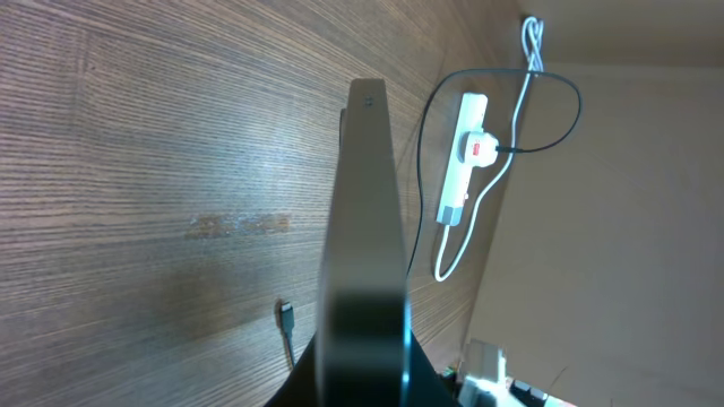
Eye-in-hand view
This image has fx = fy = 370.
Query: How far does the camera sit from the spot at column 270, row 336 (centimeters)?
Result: The depth is 32.1 centimeters.
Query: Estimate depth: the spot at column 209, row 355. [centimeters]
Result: Maybe 26.9 centimeters.
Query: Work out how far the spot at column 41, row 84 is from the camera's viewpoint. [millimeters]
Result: 156 millimeters or so.
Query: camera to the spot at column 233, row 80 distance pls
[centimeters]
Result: Depth: 23.0 centimeters.
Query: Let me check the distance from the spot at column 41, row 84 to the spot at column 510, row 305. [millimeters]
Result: That's roughly 958 millimeters.
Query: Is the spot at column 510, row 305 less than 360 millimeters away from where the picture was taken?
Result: no
